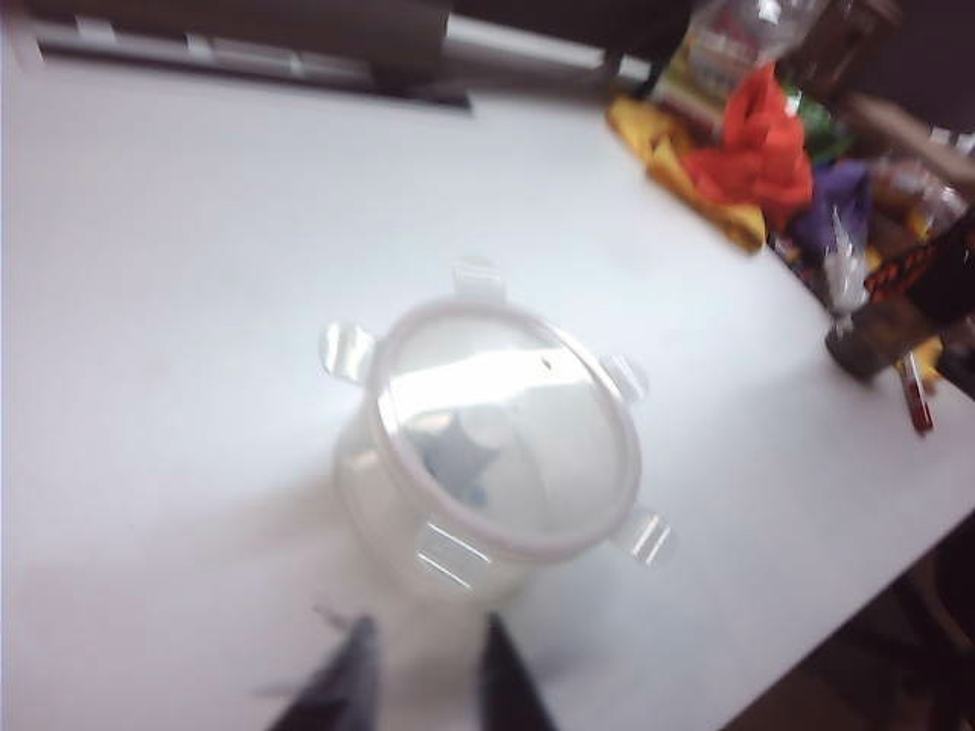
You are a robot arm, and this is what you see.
| the lid at <503, 434> distance from fingertips (cm) | 29 |
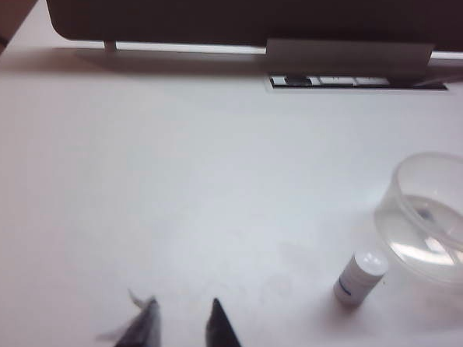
| the bottle distance from fingertips (cm) | 29 |
